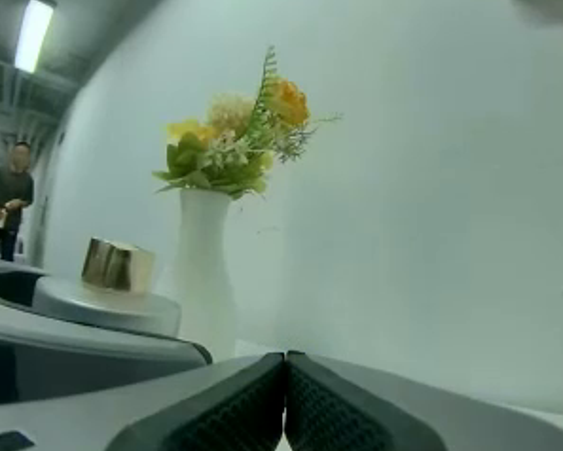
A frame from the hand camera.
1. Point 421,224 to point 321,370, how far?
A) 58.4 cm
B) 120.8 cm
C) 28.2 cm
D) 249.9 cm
C) 28.2 cm
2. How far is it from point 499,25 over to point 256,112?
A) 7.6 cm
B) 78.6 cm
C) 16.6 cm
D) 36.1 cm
D) 36.1 cm
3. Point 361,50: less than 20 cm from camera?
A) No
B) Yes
A) No
